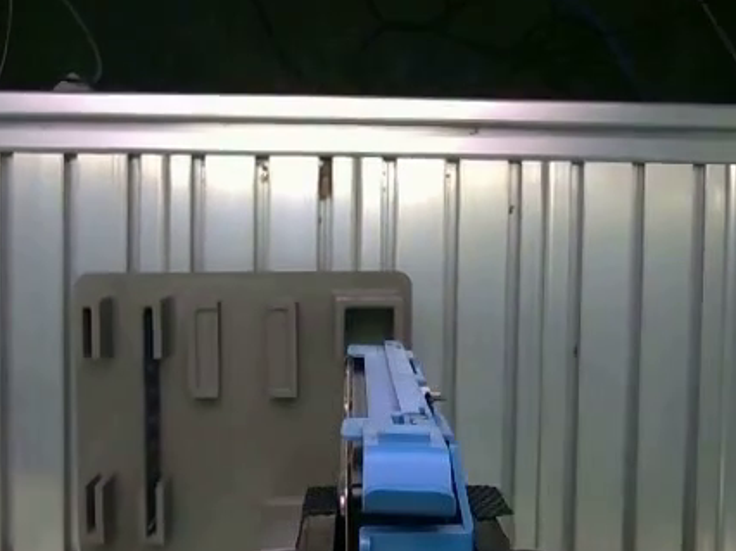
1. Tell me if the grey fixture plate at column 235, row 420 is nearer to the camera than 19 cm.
No
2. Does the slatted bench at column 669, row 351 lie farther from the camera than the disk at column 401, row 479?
Yes
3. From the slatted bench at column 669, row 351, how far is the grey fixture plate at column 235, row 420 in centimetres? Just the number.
27.8
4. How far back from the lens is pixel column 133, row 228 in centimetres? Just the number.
42.7
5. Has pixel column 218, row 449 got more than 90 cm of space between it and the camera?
No
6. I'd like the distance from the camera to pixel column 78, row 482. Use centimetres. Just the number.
42.4
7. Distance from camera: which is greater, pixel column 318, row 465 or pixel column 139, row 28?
pixel column 139, row 28
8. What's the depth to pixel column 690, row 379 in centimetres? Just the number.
44.5
